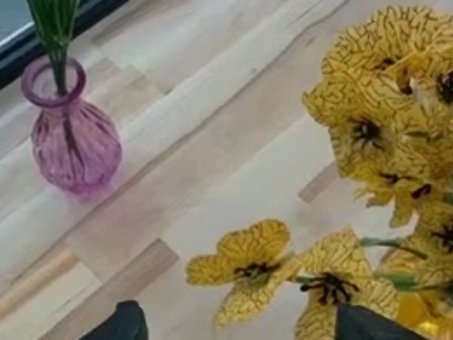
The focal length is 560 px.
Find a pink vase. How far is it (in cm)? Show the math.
Location: (77, 144)
Edges: (32, 138), (105, 114)
Size in pixels = √((105 − 32)² + (138 − 114)²) = 77 px
Real size ≈ 4.9 cm
Depth = focal length × real size / size in pixels = 560 × 4.9 / 77 = 35.6 cm
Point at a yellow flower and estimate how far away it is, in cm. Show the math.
Location: (250, 264)
Edges: (226, 237), (268, 302)
Size in pixels = √((268 − 226)² + (302 − 237)²) = 77 px
Real size ≈ 1.9 cm
Depth = focal length × real size / size in pixels = 560 × 1.9 / 77 = 13.8 cm
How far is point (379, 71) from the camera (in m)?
0.14
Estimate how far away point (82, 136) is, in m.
0.36
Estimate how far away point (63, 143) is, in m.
0.36
